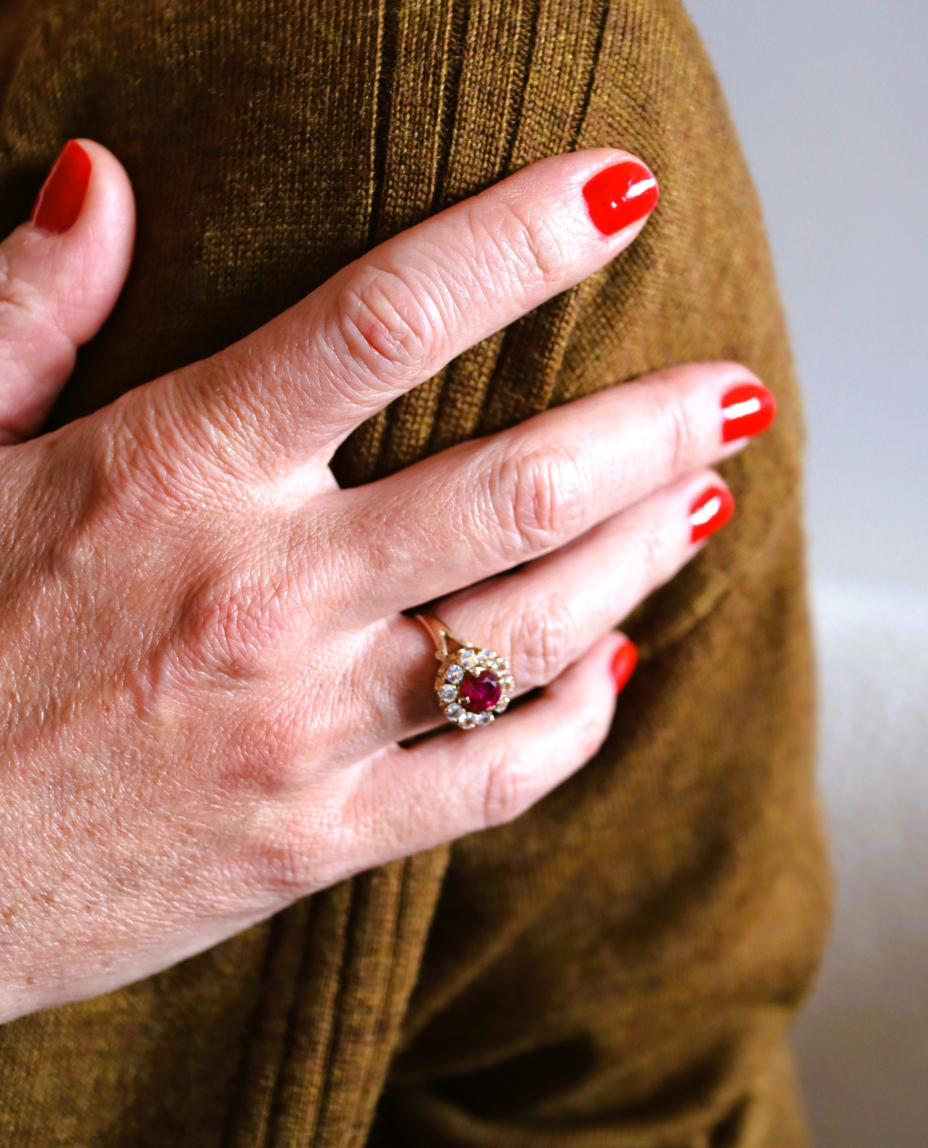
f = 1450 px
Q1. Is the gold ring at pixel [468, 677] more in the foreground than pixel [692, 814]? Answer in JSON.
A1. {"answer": true}

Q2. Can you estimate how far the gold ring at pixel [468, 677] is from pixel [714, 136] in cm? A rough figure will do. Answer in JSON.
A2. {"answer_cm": 9}

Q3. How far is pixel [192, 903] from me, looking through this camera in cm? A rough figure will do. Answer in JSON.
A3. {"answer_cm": 21}

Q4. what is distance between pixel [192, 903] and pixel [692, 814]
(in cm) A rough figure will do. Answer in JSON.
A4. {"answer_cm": 10}

